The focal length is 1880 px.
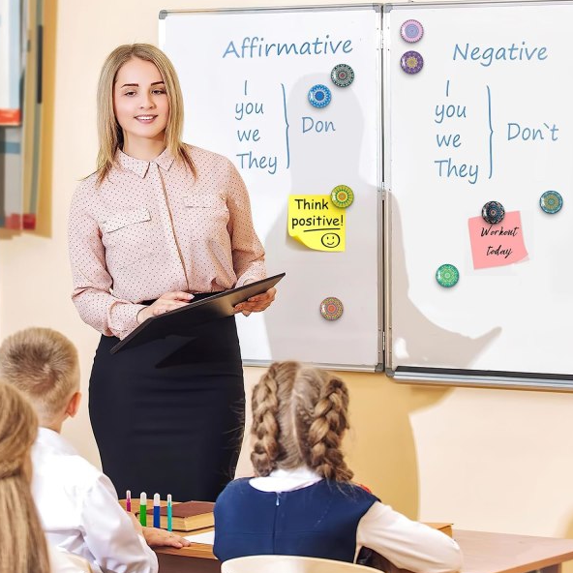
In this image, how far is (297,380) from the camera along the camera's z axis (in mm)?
3478

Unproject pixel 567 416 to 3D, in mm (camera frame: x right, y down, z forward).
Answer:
(884, 409, 5910)

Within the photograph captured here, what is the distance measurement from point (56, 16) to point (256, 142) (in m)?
1.06

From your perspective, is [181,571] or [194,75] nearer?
[181,571]

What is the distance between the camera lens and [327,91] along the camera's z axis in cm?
625

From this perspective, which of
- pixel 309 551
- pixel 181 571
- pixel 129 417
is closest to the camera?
pixel 309 551

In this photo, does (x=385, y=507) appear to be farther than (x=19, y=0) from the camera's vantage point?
No

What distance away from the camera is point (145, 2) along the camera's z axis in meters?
6.73

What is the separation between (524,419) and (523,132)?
912mm

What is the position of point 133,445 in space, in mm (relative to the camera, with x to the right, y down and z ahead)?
(-408, 423, 4999)

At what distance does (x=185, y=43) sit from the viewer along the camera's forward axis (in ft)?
21.4

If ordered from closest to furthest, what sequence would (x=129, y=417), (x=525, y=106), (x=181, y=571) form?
(x=181, y=571) < (x=129, y=417) < (x=525, y=106)

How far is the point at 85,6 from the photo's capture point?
6.89m

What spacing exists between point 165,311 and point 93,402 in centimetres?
47

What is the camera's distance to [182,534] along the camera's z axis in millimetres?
3952

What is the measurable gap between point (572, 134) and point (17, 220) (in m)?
2.18

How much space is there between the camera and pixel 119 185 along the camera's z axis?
5.10 m

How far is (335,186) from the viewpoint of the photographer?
6.26 meters

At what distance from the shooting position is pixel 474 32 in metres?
6.00

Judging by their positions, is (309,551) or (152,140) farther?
(152,140)

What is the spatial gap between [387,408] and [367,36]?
123 cm

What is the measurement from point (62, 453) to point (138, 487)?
5.20 feet

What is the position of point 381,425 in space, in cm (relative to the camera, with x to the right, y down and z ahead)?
(32, 46, 628)
